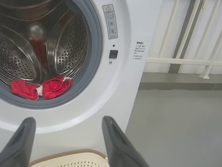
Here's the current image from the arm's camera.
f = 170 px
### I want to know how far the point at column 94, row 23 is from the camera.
16.9 inches or so.

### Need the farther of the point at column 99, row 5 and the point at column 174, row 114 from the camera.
The point at column 174, row 114, it's more distant.

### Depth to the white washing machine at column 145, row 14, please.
Looks like 18.0 inches.

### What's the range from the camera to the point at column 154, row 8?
Depth: 18.1 inches.

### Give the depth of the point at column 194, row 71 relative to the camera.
The depth is 71.7 inches.

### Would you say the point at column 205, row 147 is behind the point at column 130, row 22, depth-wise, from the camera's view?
Yes

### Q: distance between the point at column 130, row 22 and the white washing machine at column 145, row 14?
It comes to 1.6 inches.

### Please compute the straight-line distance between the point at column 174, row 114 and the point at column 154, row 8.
approx 33.3 inches

